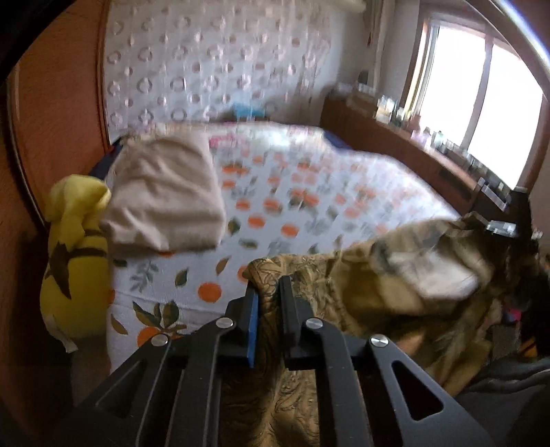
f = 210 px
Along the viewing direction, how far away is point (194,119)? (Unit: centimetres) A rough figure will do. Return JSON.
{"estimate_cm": 170}
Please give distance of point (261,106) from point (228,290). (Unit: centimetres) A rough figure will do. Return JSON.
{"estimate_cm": 211}
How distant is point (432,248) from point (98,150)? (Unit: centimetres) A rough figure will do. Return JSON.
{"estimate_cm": 125}
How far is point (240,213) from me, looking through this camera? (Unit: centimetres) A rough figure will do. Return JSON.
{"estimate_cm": 25}
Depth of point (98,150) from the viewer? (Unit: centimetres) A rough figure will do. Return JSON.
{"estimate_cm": 74}
